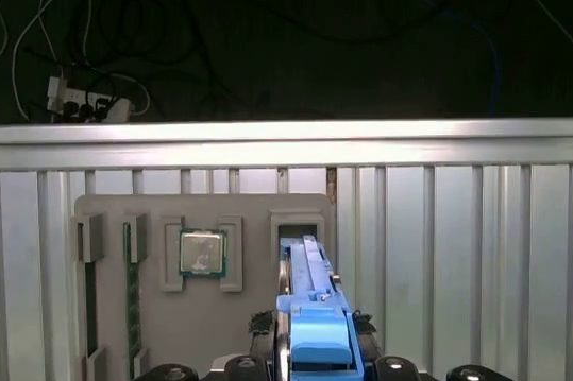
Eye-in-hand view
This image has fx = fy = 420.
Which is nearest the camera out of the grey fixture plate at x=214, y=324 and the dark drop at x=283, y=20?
the grey fixture plate
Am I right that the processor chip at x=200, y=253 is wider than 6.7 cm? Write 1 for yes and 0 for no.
0
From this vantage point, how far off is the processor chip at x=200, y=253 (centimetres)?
approx. 32.4 cm
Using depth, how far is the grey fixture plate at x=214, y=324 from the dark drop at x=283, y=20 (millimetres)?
approx. 961 mm
